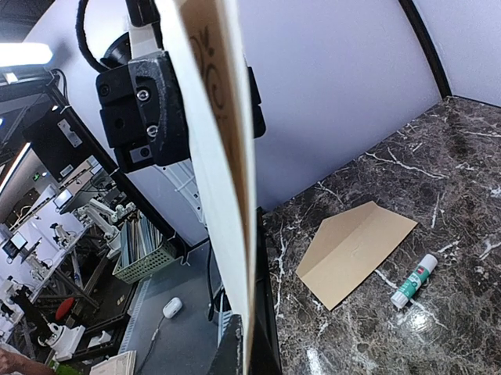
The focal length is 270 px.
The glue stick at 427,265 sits 348 mm from the gripper's fingertips.
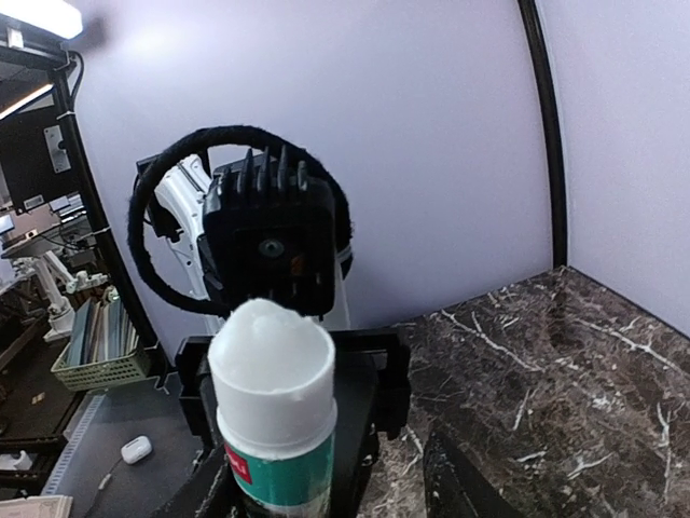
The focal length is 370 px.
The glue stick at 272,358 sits 52 mm from the gripper's fingertips.
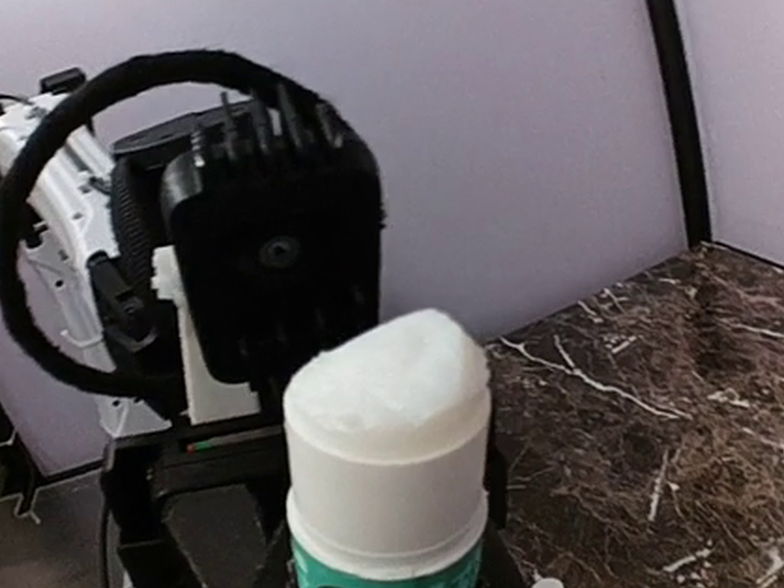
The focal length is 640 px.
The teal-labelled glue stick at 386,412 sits 51 mm from the gripper's fingertips.
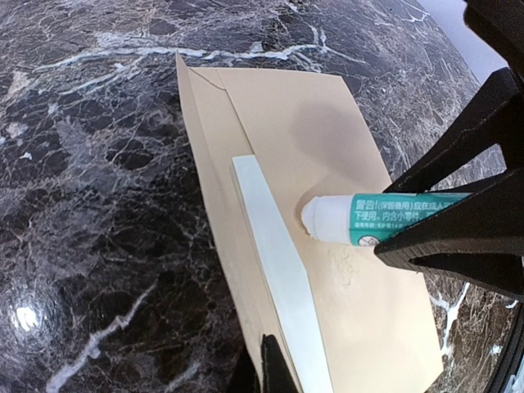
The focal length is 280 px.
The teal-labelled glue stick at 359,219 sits 62 mm from the gripper's fingertips.
